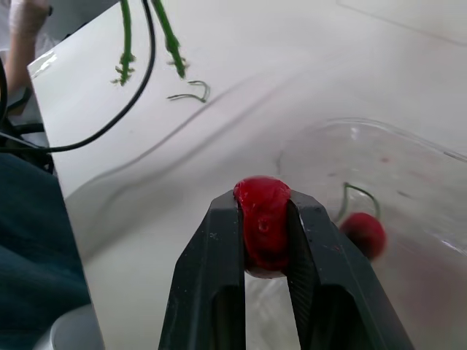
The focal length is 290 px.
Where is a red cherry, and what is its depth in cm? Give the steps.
Pixel: (262, 222)
Endpoints: (262, 176), (262, 268)
Size in pixels = 268 − 176 = 92 px
Actual size ≈ 2.6 cm
Depth = focal length × actual size ÷ size in pixels = 290 × 2.6 ÷ 92 = 8.2 cm
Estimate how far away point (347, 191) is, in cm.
21.0
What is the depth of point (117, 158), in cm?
32.7
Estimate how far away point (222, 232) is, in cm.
6.8
